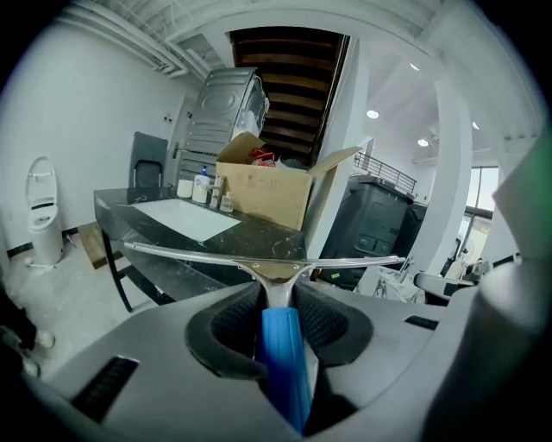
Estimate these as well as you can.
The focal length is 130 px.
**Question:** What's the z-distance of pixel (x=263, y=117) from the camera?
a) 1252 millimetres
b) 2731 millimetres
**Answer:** a)

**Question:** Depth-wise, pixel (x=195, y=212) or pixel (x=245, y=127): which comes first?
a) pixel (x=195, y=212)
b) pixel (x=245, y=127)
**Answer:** a)

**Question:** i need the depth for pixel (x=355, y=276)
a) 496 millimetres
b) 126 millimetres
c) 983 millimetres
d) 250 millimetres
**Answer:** c)

